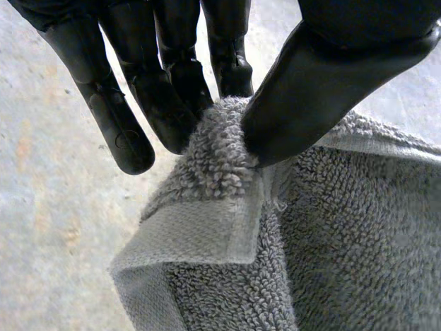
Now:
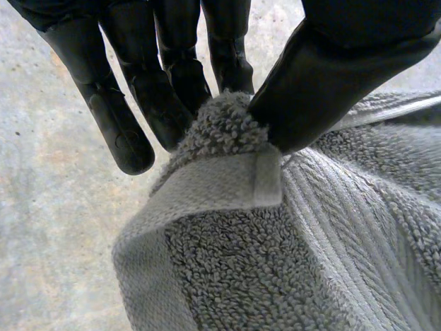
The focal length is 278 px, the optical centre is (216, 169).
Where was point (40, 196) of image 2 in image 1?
out of view
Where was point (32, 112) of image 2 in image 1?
out of view
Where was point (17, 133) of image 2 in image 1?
out of view
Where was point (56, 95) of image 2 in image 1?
[7, 181]
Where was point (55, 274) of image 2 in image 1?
out of view
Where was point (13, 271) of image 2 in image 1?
out of view
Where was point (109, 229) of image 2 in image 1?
[6, 326]
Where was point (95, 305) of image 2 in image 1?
out of view
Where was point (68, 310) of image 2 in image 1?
out of view
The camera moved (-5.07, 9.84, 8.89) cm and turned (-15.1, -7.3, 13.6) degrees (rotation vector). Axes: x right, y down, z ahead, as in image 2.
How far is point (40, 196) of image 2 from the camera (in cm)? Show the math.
Same point in image 1: out of view, so can't triangulate
Depth ≈ 48.5 cm
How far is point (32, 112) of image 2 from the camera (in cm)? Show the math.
Same point in image 1: out of view, so can't triangulate
Depth ≈ 49.6 cm
